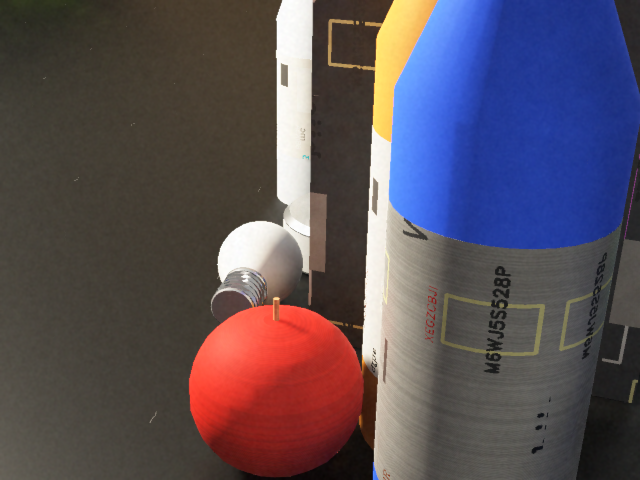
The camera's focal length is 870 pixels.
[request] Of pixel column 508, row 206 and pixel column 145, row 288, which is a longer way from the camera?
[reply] pixel column 145, row 288
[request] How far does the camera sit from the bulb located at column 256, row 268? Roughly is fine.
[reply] 49 cm
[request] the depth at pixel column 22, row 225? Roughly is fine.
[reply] 62 cm
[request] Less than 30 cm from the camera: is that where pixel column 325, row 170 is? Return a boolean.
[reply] false
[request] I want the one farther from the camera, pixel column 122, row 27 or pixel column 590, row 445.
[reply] pixel column 122, row 27
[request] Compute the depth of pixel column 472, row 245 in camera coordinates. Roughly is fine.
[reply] 26 cm
